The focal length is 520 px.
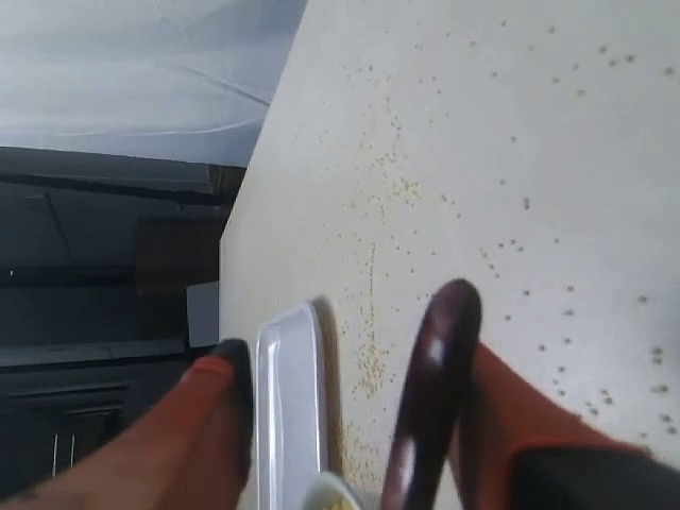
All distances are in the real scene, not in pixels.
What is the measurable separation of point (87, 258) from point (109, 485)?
221.1 cm

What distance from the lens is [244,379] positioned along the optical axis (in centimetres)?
11.1

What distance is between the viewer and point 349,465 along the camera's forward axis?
0.297 meters

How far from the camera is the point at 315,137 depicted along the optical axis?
1.267 ft

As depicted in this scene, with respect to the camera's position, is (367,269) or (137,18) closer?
(367,269)

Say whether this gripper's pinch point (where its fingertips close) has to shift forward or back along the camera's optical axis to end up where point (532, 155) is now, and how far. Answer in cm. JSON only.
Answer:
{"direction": "forward", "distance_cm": 3.9}

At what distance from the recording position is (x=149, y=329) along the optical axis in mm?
2119

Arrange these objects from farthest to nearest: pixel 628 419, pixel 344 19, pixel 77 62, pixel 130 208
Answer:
pixel 130 208, pixel 77 62, pixel 344 19, pixel 628 419

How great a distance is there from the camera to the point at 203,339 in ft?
4.926

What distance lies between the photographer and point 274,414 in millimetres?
472

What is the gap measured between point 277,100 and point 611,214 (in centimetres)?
42.6

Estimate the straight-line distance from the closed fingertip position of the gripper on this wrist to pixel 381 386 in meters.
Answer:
0.144

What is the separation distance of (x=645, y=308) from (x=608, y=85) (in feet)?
0.183

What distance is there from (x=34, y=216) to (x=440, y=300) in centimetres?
187.2

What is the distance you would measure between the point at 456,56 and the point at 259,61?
514 millimetres

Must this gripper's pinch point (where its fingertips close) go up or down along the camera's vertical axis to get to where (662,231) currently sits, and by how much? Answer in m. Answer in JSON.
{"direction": "up", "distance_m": 0.034}

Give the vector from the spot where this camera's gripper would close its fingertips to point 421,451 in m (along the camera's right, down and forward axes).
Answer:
(0.013, 0.004, -0.028)

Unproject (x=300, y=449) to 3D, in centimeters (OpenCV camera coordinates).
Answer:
(-2.8, 16.1, 39.0)

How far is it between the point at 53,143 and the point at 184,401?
83.5 centimetres

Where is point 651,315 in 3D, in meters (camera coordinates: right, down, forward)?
(0.071, 0.019, 0.119)

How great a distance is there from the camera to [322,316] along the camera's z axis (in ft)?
1.161

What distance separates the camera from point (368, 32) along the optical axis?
0.955ft

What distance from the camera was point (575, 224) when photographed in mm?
142

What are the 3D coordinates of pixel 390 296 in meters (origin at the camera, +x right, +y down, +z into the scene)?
(0.025, 0.031, 0.251)

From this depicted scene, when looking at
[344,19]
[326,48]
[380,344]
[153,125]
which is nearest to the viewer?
[380,344]

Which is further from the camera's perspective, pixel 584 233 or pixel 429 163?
pixel 429 163

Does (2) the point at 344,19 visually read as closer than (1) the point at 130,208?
Yes
